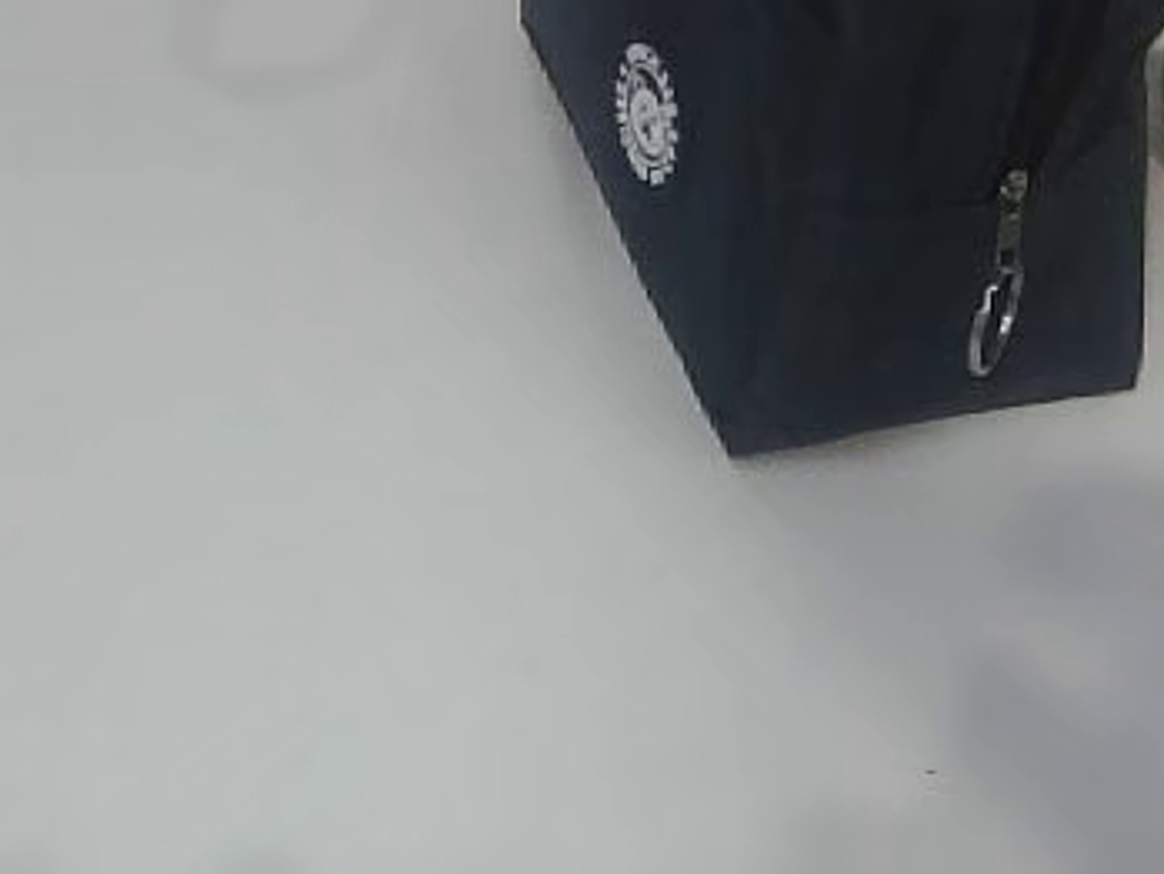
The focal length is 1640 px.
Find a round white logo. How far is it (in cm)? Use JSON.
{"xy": [645, 111], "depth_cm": 40.1}
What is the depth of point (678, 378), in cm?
42.8
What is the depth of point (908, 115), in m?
0.331
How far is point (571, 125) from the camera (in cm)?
48.9
